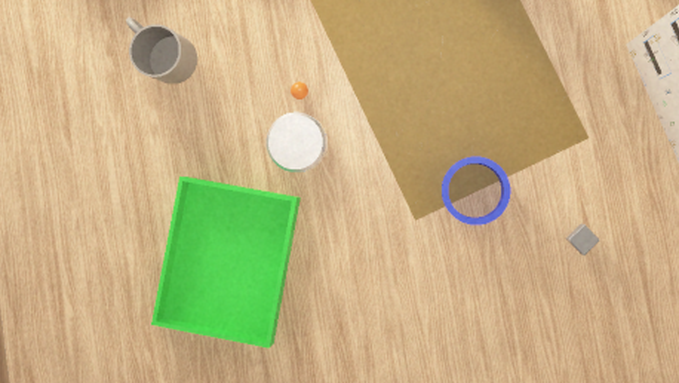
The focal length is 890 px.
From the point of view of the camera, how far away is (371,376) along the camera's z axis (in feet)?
4.219

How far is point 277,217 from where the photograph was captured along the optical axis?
129.6 centimetres

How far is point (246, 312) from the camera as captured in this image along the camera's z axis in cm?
130.1

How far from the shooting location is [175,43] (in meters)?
1.310

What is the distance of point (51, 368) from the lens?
4.380 feet

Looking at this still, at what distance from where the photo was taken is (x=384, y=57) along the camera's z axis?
50.46 inches

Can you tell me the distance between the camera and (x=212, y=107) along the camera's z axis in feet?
4.294

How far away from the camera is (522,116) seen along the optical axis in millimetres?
1261
